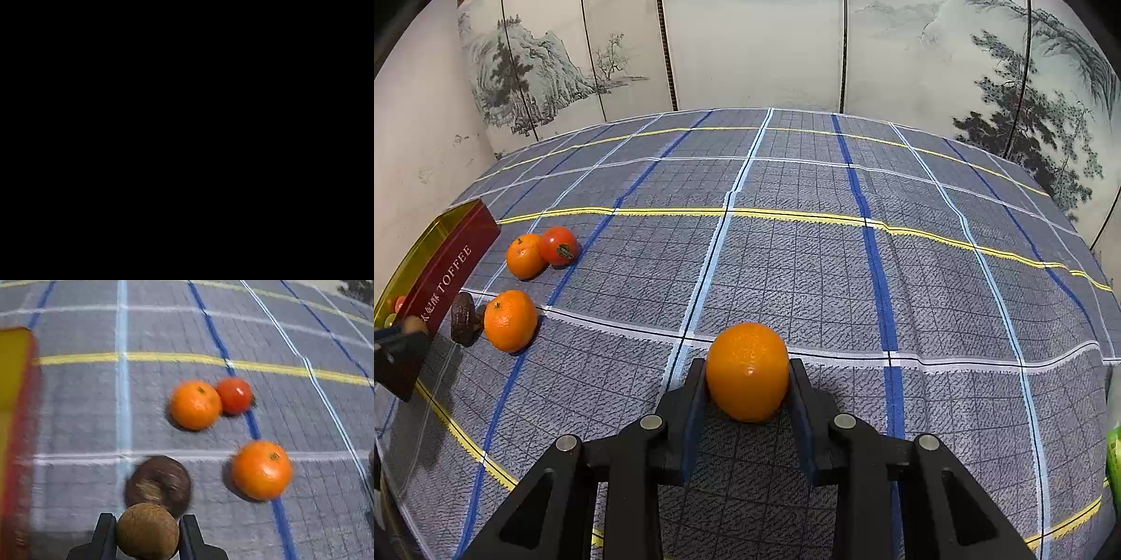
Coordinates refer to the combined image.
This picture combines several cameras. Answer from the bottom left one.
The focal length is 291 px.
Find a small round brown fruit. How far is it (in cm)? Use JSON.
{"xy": [147, 532], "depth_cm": 10.3}
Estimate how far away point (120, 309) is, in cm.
32.5
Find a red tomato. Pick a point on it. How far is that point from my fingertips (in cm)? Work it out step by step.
Where the fingertips would meet: at (144, 522), depth ≈ 13.1 cm
Red tomato: at (235, 395), depth ≈ 21.4 cm
Forward = object depth - fingertip depth = 21.4 - 13.1 = 8.3 cm
Right of the fingertips ≈ 7.0 cm
Down from the fingertips ≈ -7.4 cm
Distance = sqrt(forward^2 + right^2 + down^2) = sqrt(8.3^2 + 7.0^2 + (-7.4)^2) = 13.1 cm
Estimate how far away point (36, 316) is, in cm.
30.8
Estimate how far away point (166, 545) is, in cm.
10.4
